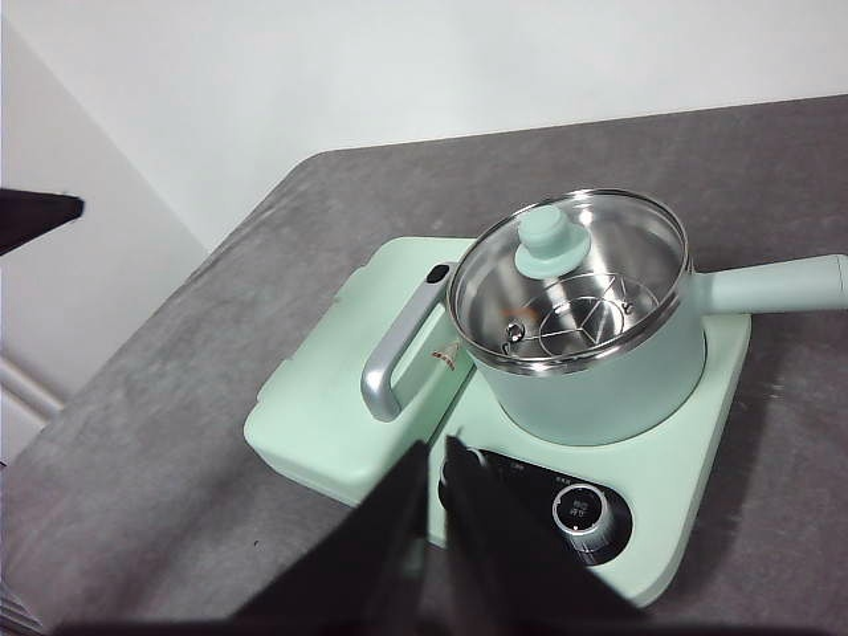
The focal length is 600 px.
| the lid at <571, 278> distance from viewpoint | 366 millimeters. |
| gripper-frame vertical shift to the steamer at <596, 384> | Down by 91 millimeters. |
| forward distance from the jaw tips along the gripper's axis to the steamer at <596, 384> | 206 millimeters. |
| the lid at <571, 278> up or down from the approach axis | Down. |
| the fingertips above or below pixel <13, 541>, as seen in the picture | Above. |
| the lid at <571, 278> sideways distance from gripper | Right by 84 millimeters. |
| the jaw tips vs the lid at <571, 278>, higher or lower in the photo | Lower. |
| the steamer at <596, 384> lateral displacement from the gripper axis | Right by 94 millimeters. |
